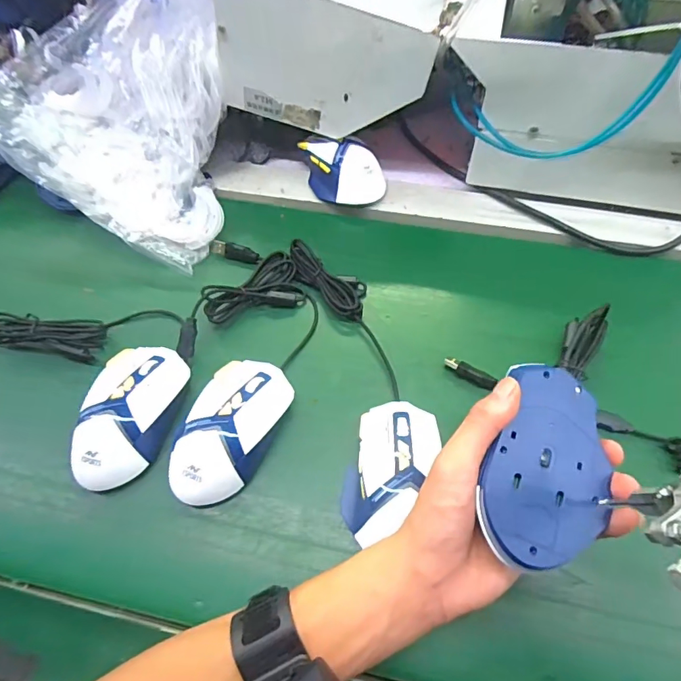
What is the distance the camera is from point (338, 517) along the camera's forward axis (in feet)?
1.115

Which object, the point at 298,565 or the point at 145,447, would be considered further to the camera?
the point at 145,447

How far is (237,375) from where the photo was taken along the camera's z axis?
1.235ft

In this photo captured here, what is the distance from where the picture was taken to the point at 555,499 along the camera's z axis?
247 millimetres

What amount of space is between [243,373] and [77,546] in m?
0.185

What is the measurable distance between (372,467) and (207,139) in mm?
397

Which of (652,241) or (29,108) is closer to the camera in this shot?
(652,241)

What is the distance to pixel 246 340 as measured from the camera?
435 millimetres

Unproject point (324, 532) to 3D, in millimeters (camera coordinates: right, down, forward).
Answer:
(-12, 144, 335)

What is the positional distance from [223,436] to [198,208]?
270 millimetres

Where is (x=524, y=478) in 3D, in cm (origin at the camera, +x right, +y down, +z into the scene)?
(10.3, 7.8, 25.0)

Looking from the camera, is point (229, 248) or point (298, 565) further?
point (229, 248)

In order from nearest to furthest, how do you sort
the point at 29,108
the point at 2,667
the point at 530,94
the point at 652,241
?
the point at 2,667 → the point at 530,94 → the point at 652,241 → the point at 29,108

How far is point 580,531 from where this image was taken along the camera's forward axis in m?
0.243

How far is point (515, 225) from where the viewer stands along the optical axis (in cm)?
48.5

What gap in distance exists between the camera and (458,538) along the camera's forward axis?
0.246m

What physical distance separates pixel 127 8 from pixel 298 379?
1.572ft

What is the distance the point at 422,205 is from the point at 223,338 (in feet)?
0.844

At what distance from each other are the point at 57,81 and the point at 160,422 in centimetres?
44.6

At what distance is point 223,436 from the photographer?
339 mm

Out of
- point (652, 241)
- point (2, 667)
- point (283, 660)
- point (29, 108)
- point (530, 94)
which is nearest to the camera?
point (283, 660)

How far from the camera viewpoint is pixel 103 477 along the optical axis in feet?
1.128

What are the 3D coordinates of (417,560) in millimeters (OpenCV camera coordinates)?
(43, 123, 247)
